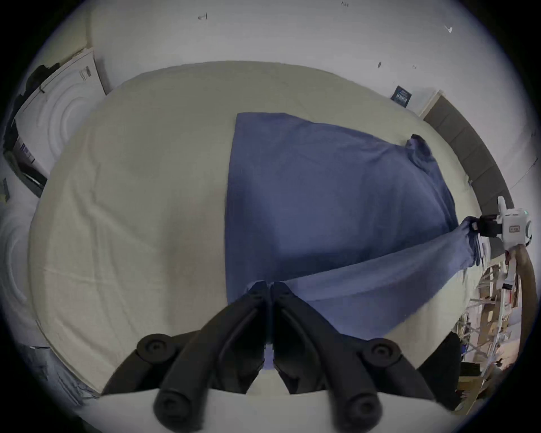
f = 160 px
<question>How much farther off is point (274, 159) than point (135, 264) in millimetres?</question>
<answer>81 mm</answer>
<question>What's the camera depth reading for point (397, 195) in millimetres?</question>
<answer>231 mm</answer>
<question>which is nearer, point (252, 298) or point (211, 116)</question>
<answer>point (252, 298)</answer>
